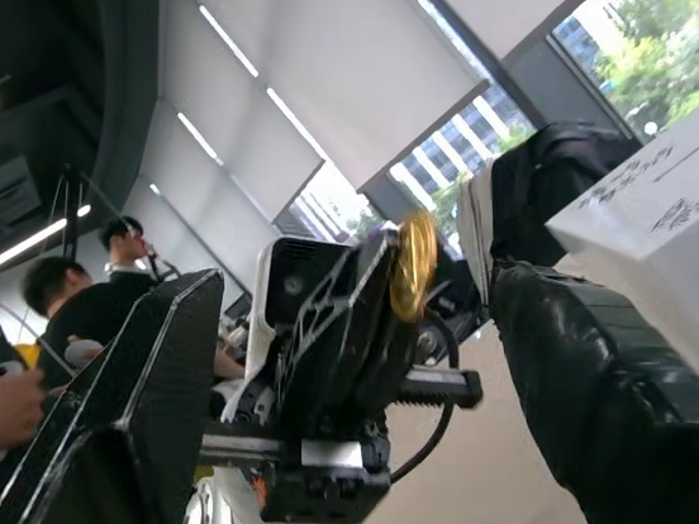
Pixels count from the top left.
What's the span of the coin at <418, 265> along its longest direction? 2.3cm
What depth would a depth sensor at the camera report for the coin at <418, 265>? 9.1cm
